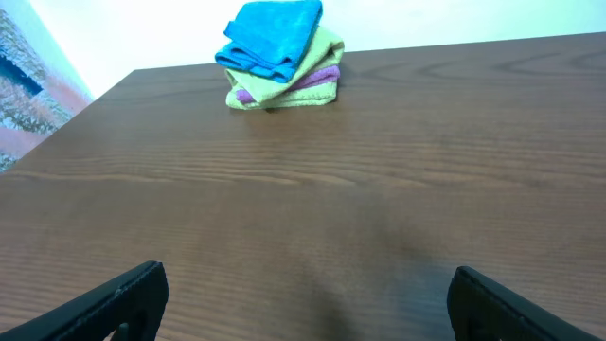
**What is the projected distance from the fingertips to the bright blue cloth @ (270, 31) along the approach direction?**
40.1 cm

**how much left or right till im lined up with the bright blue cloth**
5.0 cm to the left

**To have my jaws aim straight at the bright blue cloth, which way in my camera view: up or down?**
Up

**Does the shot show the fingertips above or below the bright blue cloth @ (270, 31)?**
Below

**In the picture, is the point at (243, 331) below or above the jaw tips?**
Below

